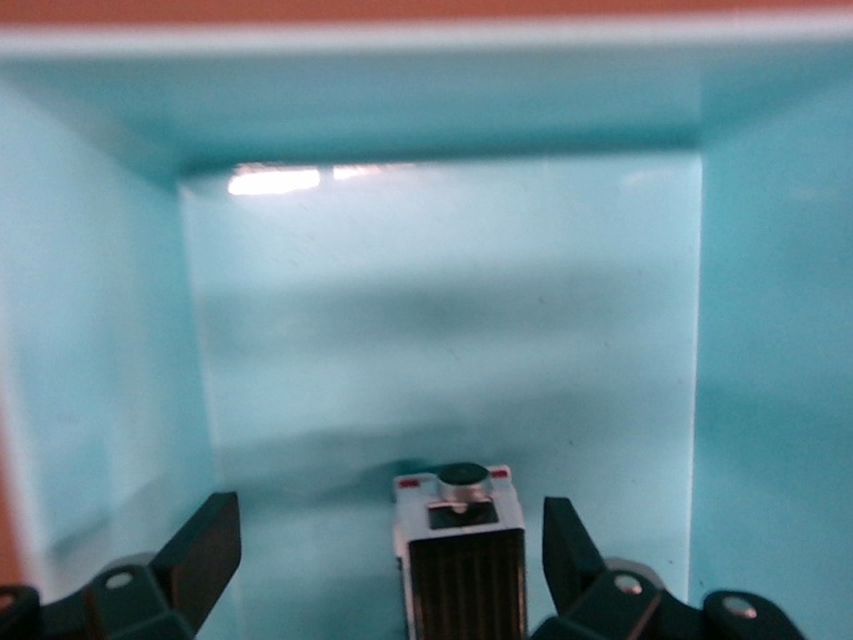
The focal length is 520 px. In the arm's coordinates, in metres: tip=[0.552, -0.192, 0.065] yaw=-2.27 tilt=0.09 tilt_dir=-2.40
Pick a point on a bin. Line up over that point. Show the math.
Bin: pixel (317, 263)
Spot straight below the gripper: (390, 436)
Error right in the picture ≈ -0.030 m
Error up in the picture ≈ 0.077 m
Picture right, in the arm's axes = (cos(yaw), sin(yaw)) = (cos(-2.27), sin(-2.27)) = (-0.644, -0.765)
Picture up, in the arm's axes = (-sin(yaw), cos(yaw)) = (0.765, -0.644)
Move = error right · picture right + error up · picture up = -0.030 · (-0.644, -0.765) + 0.077 · (0.765, -0.644) = (0.078, -0.027) m
Goal = tip + move = (0.552, -0.192) + (0.078, -0.027) = (0.630, -0.219) m
Distance to move = √(0.078² + (-0.027)²) = 0.083 m
Lined up to begin with (within 0.02 m)? 0.083 ≥ 0.02, so no
